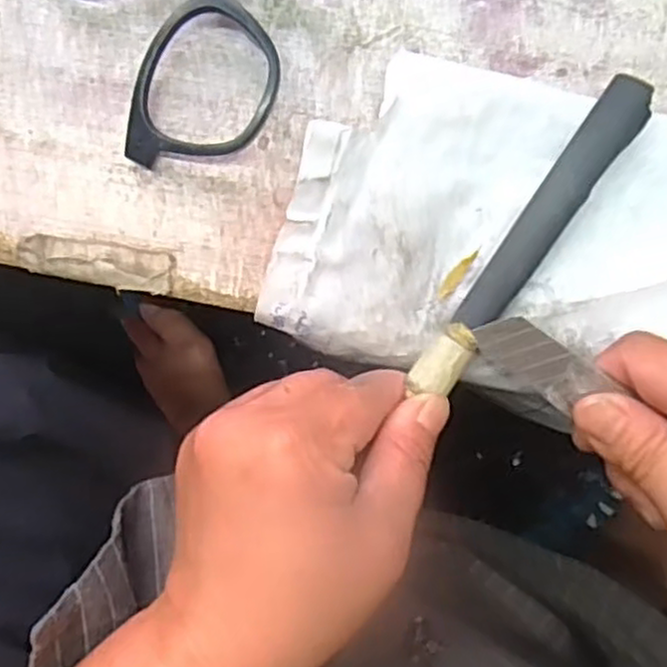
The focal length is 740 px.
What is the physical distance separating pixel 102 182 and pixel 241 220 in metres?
0.05

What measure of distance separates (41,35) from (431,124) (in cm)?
14.6

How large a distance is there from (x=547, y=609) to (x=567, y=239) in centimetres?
22.8

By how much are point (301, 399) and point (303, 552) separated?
46mm

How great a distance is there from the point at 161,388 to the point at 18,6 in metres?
0.34

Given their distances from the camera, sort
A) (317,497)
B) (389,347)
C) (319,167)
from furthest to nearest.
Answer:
1. (389,347)
2. (319,167)
3. (317,497)

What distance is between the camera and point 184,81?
26.1 centimetres

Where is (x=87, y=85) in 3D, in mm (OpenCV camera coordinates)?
(-91, -91, 257)

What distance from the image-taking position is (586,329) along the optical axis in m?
0.28

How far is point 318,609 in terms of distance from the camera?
0.22 meters

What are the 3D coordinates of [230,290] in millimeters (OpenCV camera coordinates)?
(-38, -16, 269)

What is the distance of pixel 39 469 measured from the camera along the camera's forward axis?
267 millimetres

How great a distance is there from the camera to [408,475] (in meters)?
0.25

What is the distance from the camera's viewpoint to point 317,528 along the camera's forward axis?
22.3 cm

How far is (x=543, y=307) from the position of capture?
0.28 meters

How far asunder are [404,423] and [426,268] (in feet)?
0.18

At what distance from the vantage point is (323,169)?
9.80 inches

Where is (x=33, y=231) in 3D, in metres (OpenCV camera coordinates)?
(-0.110, -0.037, 0.260)

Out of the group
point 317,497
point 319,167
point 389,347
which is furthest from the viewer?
point 389,347

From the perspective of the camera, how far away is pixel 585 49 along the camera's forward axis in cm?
27.4

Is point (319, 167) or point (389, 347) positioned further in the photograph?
point (389, 347)

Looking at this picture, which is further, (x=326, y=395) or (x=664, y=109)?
(x=664, y=109)

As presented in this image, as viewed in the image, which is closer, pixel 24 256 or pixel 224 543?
pixel 224 543
